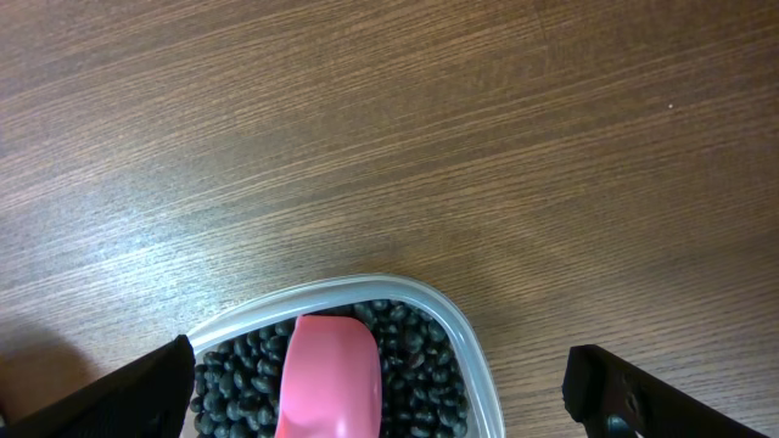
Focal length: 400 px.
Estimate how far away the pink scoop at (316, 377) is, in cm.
18.4
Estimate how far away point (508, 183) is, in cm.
23.4
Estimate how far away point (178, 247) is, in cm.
26.5
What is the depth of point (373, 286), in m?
0.172
